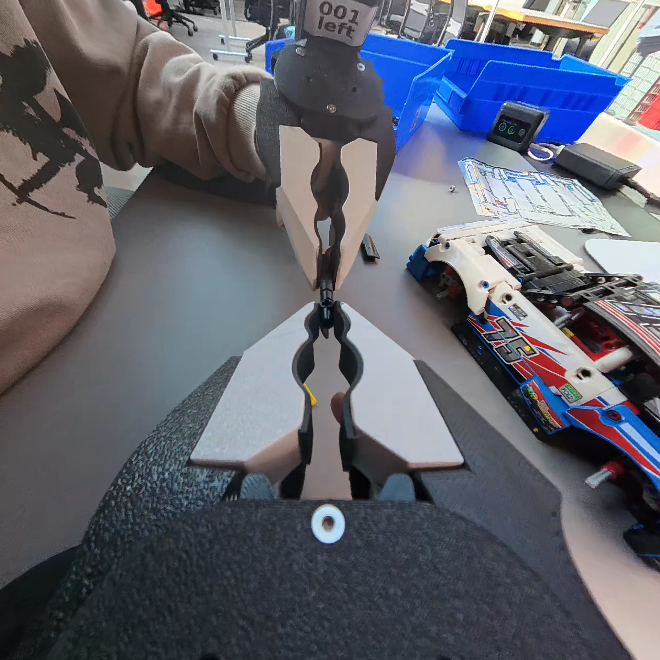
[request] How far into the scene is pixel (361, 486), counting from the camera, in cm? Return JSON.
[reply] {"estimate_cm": 15.5}
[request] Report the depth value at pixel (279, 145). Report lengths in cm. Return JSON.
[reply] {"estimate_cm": 16.7}
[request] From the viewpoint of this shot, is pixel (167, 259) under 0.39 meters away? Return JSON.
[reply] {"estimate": true}
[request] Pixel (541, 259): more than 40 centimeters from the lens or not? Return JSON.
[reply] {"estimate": false}
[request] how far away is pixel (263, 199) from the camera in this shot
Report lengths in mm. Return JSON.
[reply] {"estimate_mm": 325}
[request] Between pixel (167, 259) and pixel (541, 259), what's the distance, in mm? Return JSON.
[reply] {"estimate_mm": 316}
